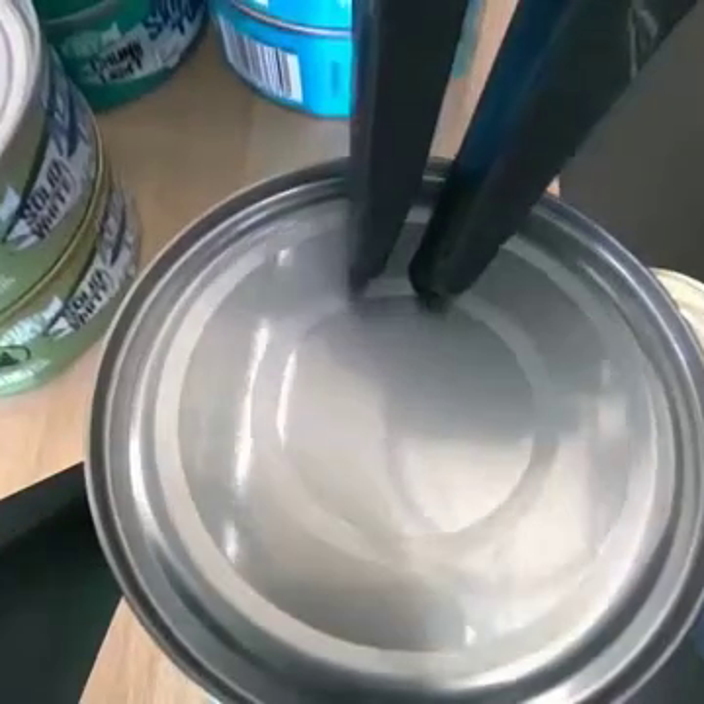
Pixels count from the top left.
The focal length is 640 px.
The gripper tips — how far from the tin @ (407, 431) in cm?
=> 1.3cm
